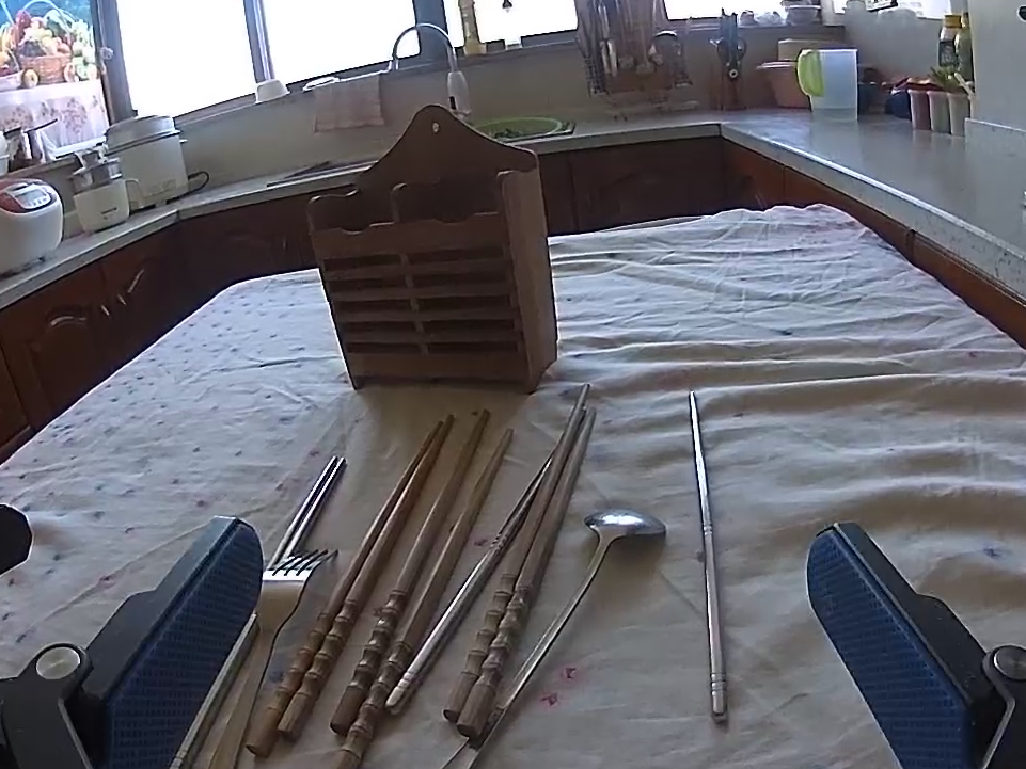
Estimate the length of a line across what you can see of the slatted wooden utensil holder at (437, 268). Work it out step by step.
True size ≈ 18.9 cm
Edges: (415, 116), (444, 381)
Apparent size = √((444 − 415)² + (381 − 116)²) = 267 px
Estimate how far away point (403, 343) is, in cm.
44.1
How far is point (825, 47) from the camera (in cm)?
161.3
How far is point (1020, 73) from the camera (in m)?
0.68
